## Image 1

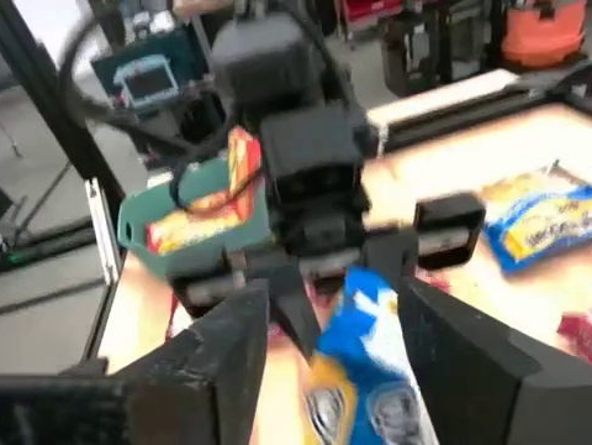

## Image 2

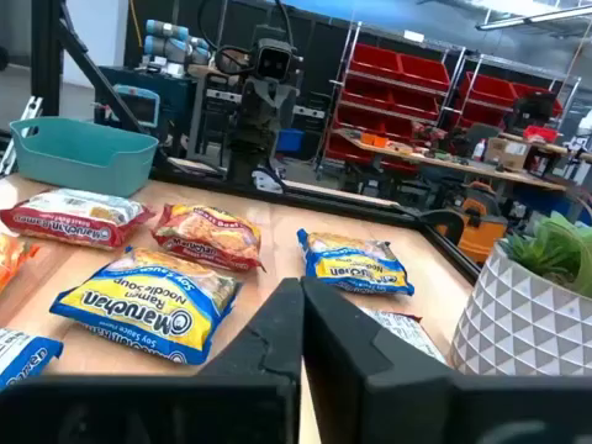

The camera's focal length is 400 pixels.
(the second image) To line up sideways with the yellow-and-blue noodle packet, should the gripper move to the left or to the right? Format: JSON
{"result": "left"}
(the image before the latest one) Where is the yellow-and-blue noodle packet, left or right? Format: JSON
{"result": "right"}
